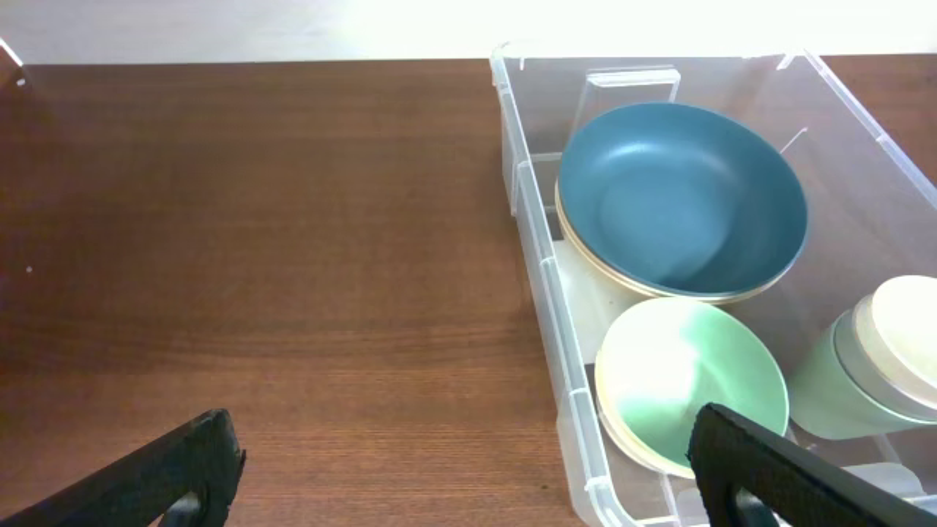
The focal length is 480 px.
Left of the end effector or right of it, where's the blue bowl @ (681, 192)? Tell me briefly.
The blue bowl @ (681, 192)? right.
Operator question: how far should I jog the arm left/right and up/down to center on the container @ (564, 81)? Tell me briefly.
8.8 cm right and 3.1 cm up, then it's aligned.
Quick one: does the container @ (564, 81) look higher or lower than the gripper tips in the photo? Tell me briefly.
In the photo, the container @ (564, 81) appears higher than the gripper tips.
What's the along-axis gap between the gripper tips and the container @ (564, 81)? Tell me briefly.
About 40.5 cm.
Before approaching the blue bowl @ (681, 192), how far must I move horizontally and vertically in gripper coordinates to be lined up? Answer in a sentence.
The sideways and vertical offset from the gripper's axis to the blue bowl @ (681, 192) is 20.1 cm right and 6.5 cm down.
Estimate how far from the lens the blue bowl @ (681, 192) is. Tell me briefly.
Roughly 45.2 cm.
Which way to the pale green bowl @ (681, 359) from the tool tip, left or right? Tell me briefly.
Looks like right.
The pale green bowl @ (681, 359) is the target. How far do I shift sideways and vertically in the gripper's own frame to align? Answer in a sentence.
In the gripper's frame, pointing the fingers straight at the pale green bowl @ (681, 359) calls for a shift of 16.9 cm right and 16.2 cm down.
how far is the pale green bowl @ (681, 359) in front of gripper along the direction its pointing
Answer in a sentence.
I'd say 23.6 cm.
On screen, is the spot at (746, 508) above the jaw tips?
No.
